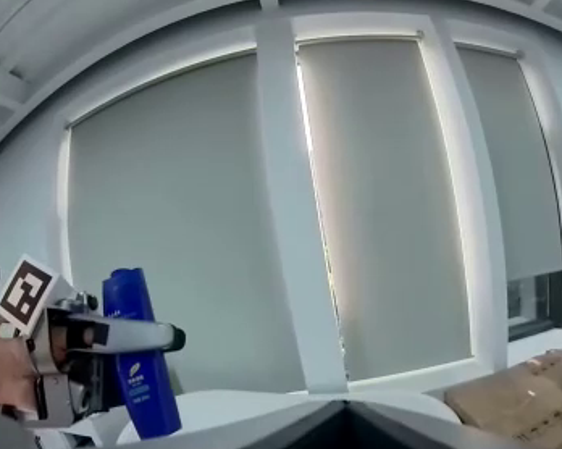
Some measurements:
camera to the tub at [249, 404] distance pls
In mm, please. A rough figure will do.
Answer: Approx. 973 millimetres
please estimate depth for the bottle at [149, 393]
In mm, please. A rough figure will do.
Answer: Approx. 187 millimetres
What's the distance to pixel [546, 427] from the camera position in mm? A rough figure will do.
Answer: Approx. 265 millimetres
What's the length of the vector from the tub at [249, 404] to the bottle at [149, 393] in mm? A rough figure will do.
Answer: Approx. 1039 millimetres
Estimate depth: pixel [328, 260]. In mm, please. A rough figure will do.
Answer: Approx. 1184 millimetres
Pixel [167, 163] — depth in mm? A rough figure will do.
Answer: Approx. 1406 millimetres
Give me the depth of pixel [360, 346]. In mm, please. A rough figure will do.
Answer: Approx. 1103 millimetres
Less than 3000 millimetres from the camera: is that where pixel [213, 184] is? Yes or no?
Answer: Yes
